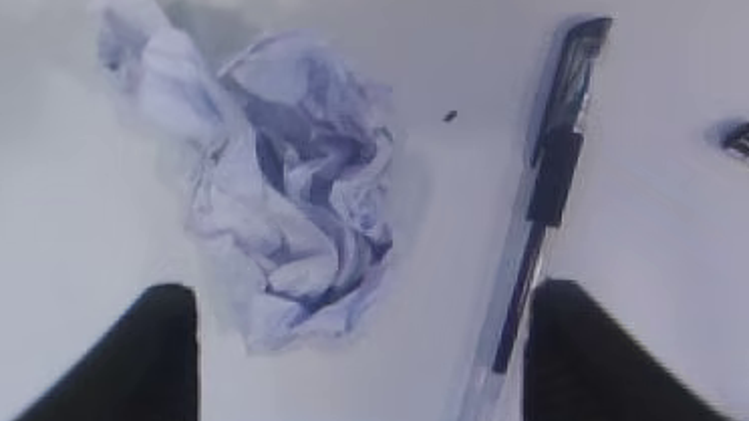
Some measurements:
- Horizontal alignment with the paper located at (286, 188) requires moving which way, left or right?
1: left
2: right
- 1
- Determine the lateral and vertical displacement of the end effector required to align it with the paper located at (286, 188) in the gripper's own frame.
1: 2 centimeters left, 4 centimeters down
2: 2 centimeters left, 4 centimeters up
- 1
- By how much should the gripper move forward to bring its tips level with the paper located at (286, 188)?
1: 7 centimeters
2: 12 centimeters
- 2
